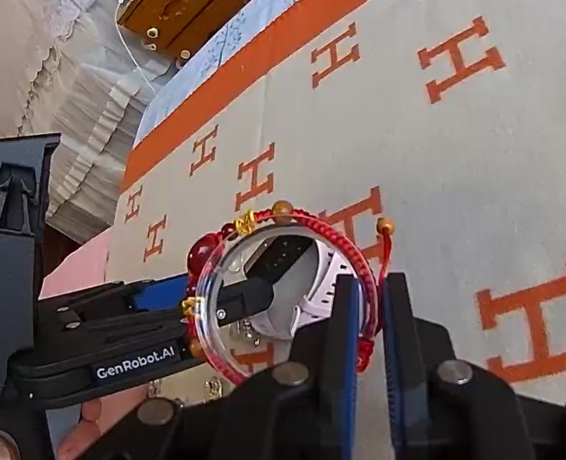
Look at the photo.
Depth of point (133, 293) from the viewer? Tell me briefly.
Along the camera's viewing axis, point (133, 293) is 25.7 centimetres out.
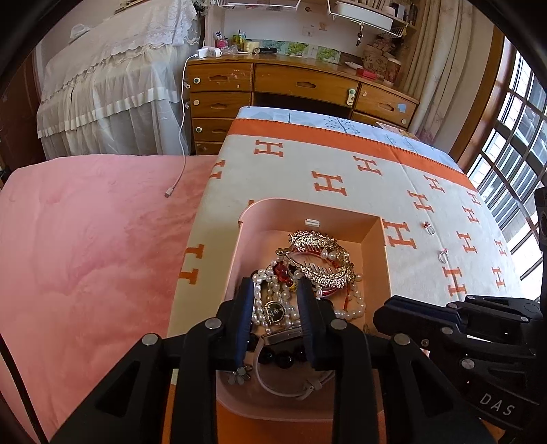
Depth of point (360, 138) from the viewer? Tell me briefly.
Along the camera's viewing axis, point (360, 138) is 39.5 centimetres out.
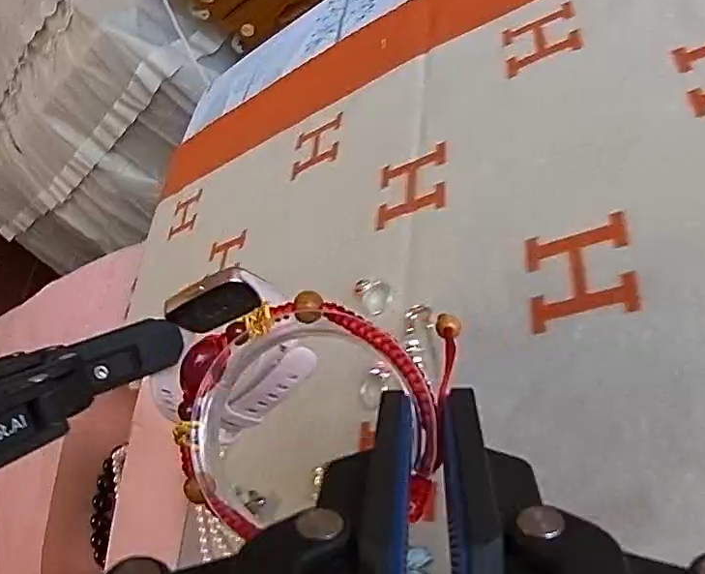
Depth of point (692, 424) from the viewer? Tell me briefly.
Along the camera's viewing axis, point (692, 424) is 16.3 centimetres out.
